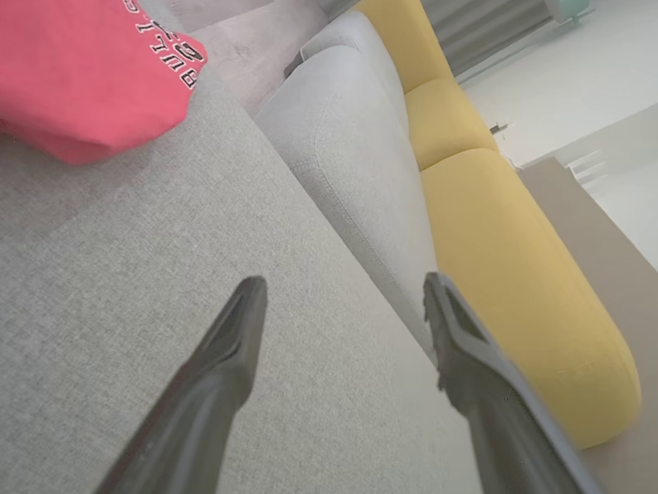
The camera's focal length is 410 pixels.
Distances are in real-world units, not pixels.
From the spot at (642, 359) to the spot at (649, 53) it is 193.1 cm.
Depth-wise, the spot at (528, 56) exceeds the spot at (499, 139) by 69.7 cm.
Of the spot at (280, 358) and the spot at (642, 359), the camera is closer to the spot at (280, 358).
The camera sees the spot at (389, 203) at a depth of 80.7 cm.
The spot at (130, 400) lies at roughly 17.0 cm from the camera.
Seen from the camera, the spot at (649, 53) lies at a depth of 205.4 cm.
